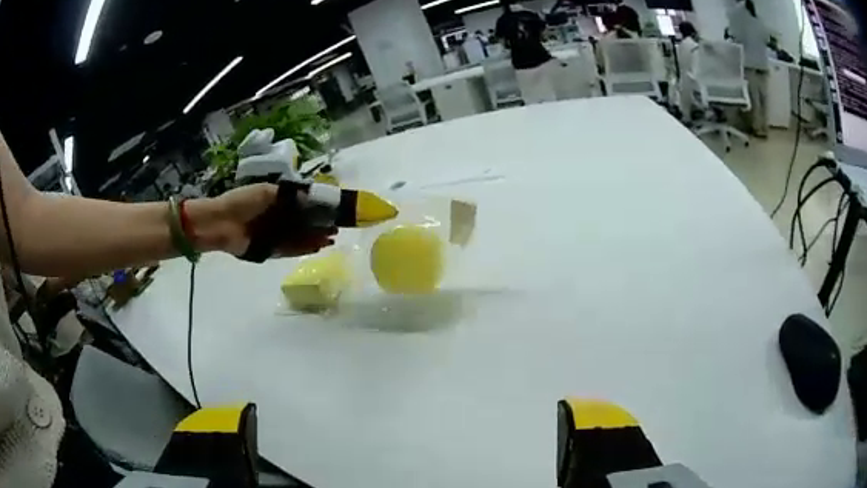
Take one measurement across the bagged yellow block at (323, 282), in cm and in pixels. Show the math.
Actual size ≈ 10.4 cm
Edge pixels: (285, 295), (351, 273)
Size in pixels = √((351 - 285)² + (295 - 273)²) = 70 px
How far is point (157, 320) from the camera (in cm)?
68.8
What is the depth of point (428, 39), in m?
4.794
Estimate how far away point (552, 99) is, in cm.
249.9
